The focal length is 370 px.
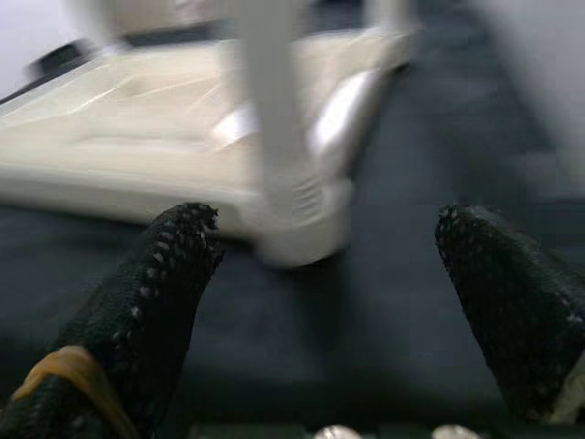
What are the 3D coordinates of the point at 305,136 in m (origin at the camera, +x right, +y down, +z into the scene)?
(0.006, -0.035, 0.163)

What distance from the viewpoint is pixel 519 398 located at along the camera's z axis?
6.8cm

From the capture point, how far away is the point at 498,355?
0.240 ft

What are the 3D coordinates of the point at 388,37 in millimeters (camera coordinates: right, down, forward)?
(97, -179, 370)

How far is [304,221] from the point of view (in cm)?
18.3

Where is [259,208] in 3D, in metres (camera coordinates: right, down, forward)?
(-0.017, -0.004, 0.183)

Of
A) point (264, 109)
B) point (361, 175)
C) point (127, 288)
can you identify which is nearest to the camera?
point (127, 288)

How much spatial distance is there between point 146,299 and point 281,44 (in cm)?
11.1

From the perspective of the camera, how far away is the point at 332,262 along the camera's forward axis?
0.667 ft

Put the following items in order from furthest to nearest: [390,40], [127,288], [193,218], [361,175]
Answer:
[390,40]
[361,175]
[193,218]
[127,288]

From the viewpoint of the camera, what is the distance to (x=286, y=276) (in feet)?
0.663

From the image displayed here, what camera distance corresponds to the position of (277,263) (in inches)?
8.22

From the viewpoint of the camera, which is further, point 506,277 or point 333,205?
point 333,205

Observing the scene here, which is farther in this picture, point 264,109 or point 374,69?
point 374,69

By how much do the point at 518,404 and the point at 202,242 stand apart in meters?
0.073

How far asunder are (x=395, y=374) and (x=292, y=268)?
0.253ft

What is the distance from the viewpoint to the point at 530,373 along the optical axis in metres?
0.065

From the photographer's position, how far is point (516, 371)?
6.8 centimetres

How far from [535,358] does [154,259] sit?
7.0cm

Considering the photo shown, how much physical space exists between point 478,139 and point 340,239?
5.64 inches

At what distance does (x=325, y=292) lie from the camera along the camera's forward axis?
0.623ft
